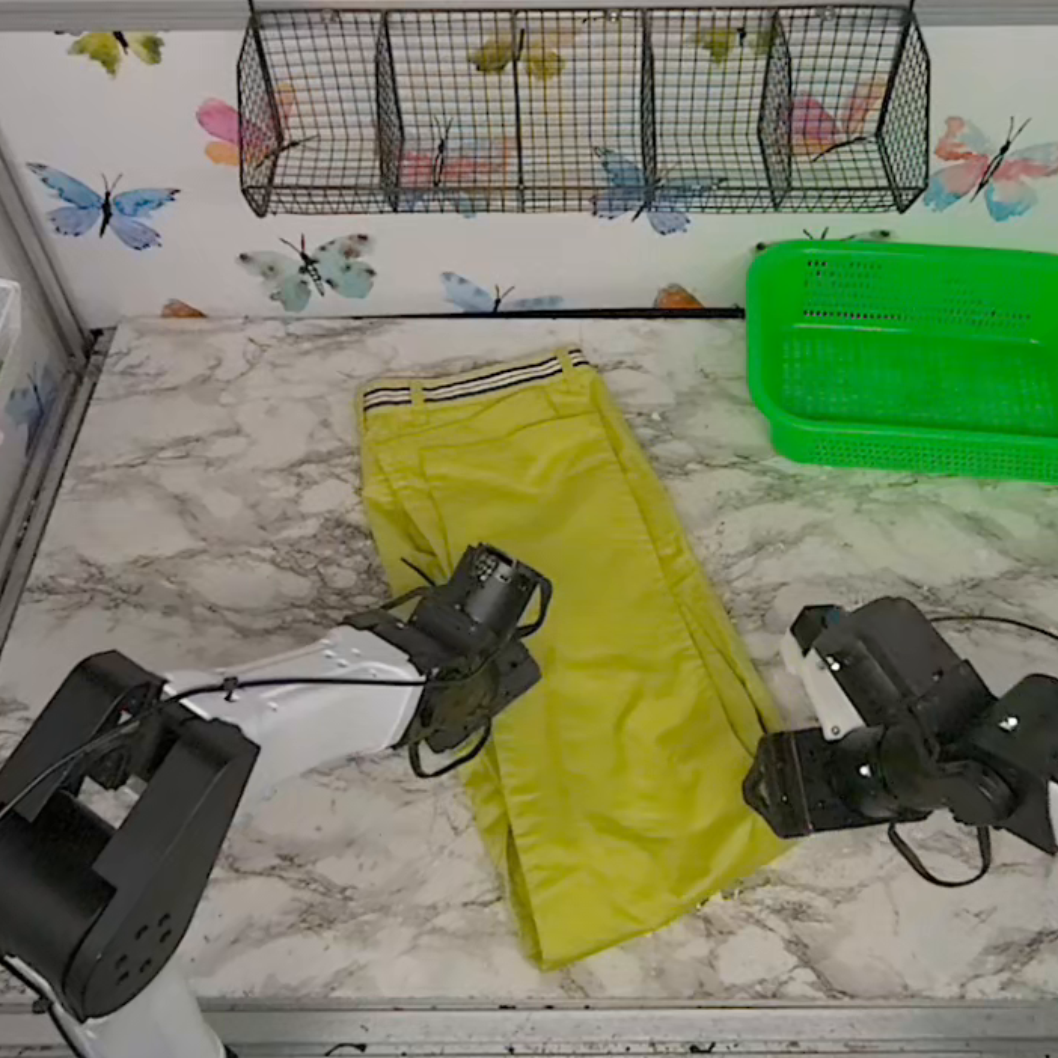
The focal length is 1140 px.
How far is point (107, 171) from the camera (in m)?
1.114
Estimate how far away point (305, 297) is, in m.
1.249
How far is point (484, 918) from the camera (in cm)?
85.5
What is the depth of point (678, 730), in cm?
93.4
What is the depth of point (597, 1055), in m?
0.816
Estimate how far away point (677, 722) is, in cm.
93.3
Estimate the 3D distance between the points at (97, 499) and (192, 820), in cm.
70.9
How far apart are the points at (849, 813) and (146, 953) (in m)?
0.444
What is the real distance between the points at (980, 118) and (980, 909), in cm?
70.8
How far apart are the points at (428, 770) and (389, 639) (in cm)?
28.6
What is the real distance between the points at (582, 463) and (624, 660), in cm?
20.9
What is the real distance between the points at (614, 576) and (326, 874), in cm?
34.8
